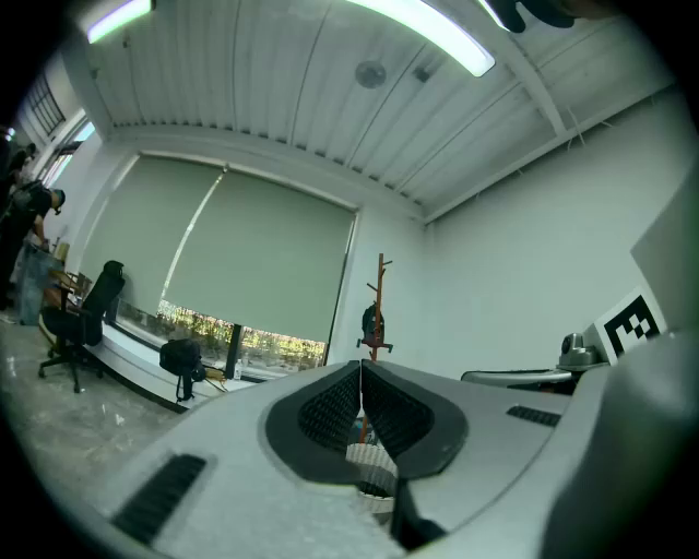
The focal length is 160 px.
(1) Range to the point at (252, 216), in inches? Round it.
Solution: Roughly 60 in from the viewpoint.
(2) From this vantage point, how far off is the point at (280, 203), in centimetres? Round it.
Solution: About 167 cm.
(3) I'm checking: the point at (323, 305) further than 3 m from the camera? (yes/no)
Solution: No
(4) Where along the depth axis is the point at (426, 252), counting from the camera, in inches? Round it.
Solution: I'd say 83 in.
